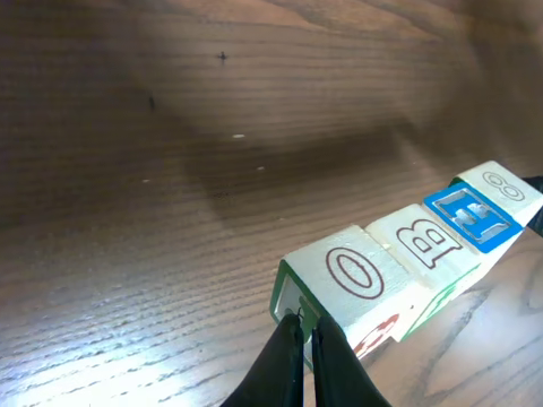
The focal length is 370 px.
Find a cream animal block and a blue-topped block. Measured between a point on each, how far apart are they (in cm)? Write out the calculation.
Cream animal block: pixel (343, 280), depth ≈ 9.9 cm
Blue-topped block: pixel (471, 214), depth ≈ 13.3 cm
Gap in the image plane ≈ 5.3 cm
Depth gap = 13.3 - 9.9 = 3.4 cm
Straight-line distance = √(gap in the image plane² + depth gap²) = √(5.3² + 3.4²) = 6.3 cm
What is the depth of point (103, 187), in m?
0.14
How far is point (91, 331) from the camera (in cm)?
13.4
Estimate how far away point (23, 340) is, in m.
0.12
